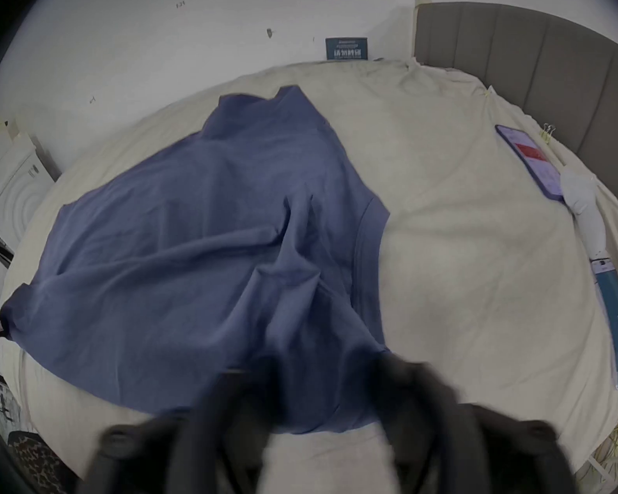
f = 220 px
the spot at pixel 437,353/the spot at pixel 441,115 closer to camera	The spot at pixel 437,353
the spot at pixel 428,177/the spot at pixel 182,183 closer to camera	The spot at pixel 428,177
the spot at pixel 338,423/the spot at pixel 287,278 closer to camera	The spot at pixel 338,423
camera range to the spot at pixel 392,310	13 cm
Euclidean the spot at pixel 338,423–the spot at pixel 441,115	40 cm
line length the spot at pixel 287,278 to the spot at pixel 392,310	7 cm
